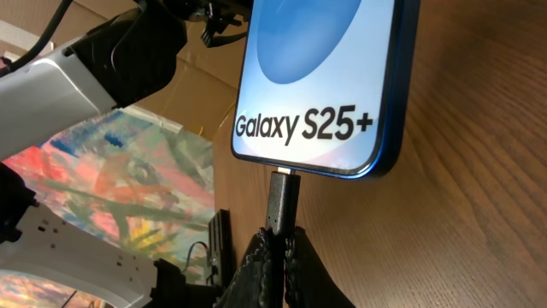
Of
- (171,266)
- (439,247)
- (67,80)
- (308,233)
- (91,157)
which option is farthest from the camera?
(91,157)

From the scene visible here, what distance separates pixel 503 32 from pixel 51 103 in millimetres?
425

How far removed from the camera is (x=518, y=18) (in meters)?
0.278

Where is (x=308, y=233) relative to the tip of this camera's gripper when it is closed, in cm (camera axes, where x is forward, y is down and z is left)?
(31.6, 8.4, -5.5)

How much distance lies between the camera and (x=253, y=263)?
0.246 feet

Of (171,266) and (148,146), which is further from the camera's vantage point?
(148,146)

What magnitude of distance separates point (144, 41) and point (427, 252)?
311 millimetres

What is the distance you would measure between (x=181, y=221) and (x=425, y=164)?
3.748 feet

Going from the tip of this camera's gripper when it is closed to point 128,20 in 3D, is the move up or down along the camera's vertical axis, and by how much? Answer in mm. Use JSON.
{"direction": "up", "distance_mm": 133}

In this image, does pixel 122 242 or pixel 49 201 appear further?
pixel 122 242

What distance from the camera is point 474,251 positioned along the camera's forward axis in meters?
0.237

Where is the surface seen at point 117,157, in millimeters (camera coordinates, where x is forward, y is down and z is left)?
(989, 18, 550)

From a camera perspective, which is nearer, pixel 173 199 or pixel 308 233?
pixel 308 233

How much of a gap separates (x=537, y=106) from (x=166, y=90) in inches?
32.72

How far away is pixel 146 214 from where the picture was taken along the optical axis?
1187 millimetres

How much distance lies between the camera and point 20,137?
22.1cm

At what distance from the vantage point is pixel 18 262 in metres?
0.289

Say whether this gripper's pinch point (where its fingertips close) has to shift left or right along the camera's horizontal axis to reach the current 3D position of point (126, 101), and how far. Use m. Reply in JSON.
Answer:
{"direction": "left", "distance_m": 0.116}

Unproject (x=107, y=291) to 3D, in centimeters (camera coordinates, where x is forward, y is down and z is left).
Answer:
(35.9, 18.1, 21.4)

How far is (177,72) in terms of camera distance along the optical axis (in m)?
0.815

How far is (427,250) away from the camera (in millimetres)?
268

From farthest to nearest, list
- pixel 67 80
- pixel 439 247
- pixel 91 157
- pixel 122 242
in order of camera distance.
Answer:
1. pixel 122 242
2. pixel 91 157
3. pixel 439 247
4. pixel 67 80

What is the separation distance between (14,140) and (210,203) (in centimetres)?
100.2

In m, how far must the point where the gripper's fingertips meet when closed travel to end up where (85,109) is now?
0.206

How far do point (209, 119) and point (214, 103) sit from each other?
6.3 cm

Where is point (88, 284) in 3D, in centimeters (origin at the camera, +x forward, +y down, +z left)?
(34.2, 16.4, 22.7)

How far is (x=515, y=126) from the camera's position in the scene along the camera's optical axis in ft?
0.807
